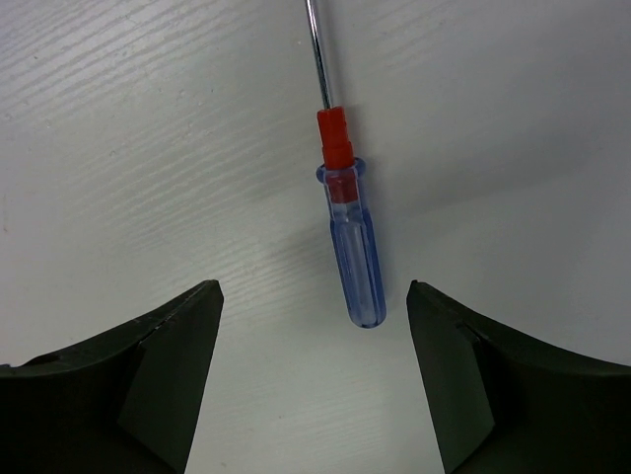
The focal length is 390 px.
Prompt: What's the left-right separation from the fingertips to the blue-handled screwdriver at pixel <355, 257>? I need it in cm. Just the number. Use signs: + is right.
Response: +1.9

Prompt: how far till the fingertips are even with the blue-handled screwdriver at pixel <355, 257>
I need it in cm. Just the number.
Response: 2.3

